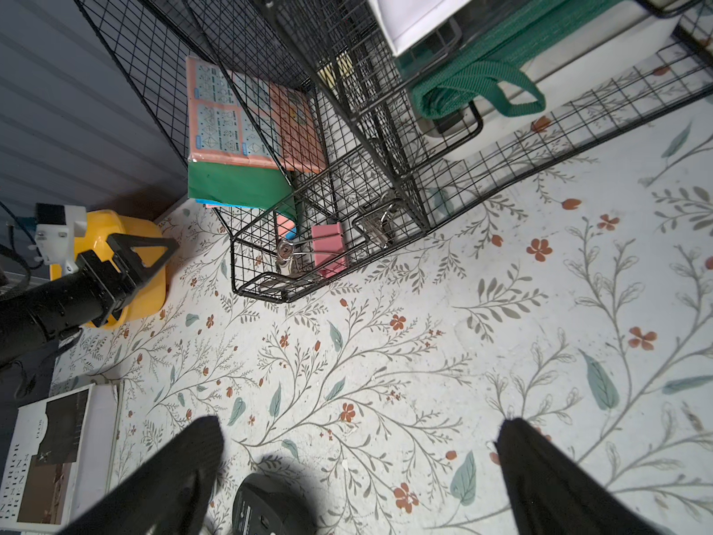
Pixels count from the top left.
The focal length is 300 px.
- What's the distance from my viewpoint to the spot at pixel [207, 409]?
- Approximately 378mm.
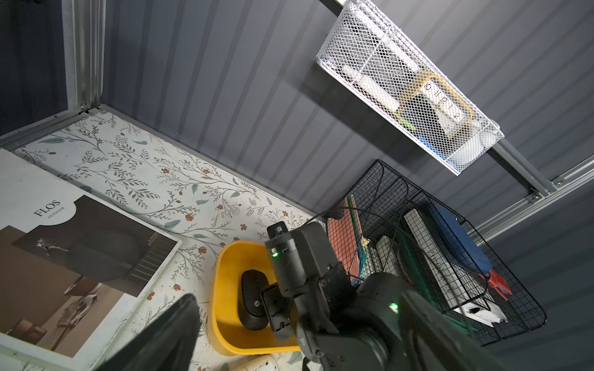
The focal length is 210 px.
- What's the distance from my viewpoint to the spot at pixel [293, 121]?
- Approximately 546mm.
